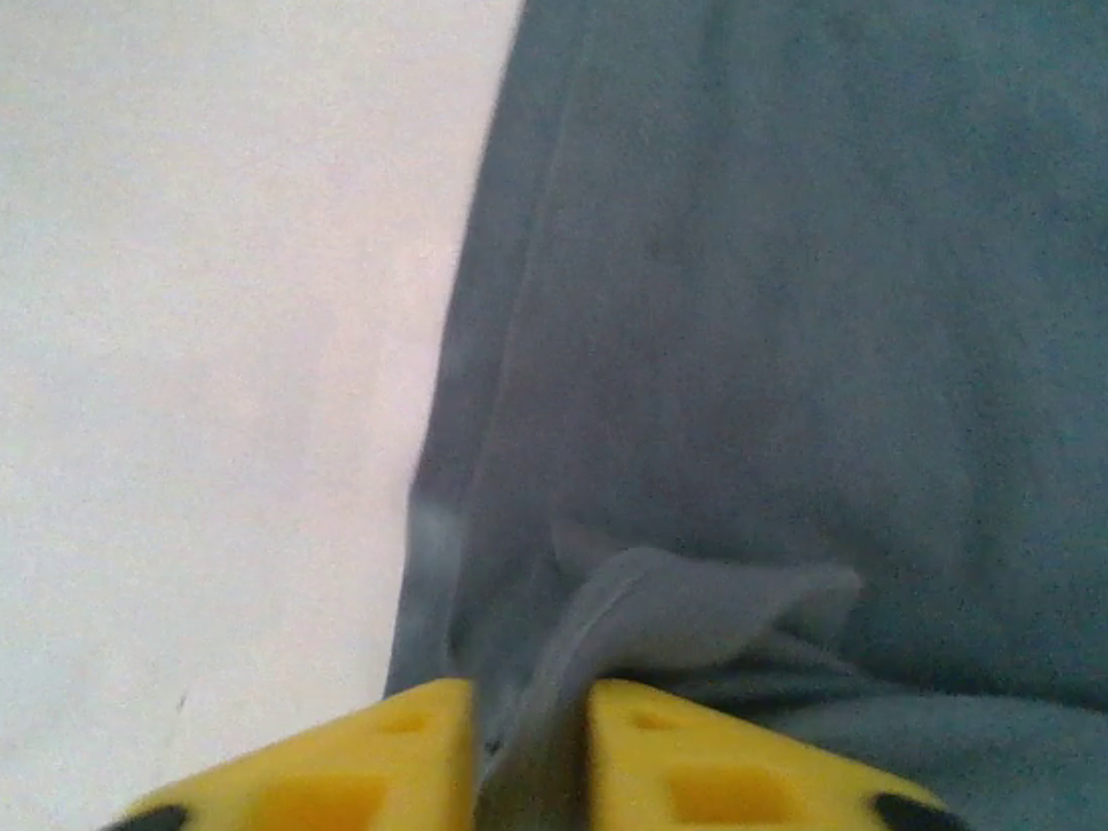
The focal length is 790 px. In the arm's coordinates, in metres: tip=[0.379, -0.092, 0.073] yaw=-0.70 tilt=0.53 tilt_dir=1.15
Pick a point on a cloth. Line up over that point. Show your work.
Cloth: at (789, 448)
Spot straight below the gripper: (530, 720)
Offset right in the picture: about 0.036 m
Offset up in the picture: about 0.033 m
Picture right, in the arm's axes = (cos(yaw), sin(yaw)) = (cos(-0.70), sin(-0.70)) = (0.765, -0.644)
Picture up, in the arm's axes = (-sin(yaw), cos(yaw)) = (0.644, 0.765)
Move = offset right * picture right + offset up * picture up = 0.036 * (0.765, -0.644) + 0.033 * (0.644, 0.765) = (0.049, 0.002) m
Goal = tip + move = (0.379, -0.092) + (0.049, 0.002) = (0.428, -0.090) m
Distance to move = sqrt(0.049^2 + 0.002^2) = 0.049 m
Already lined up (within 0.02 m)? 0.049 >= 0.02, so no
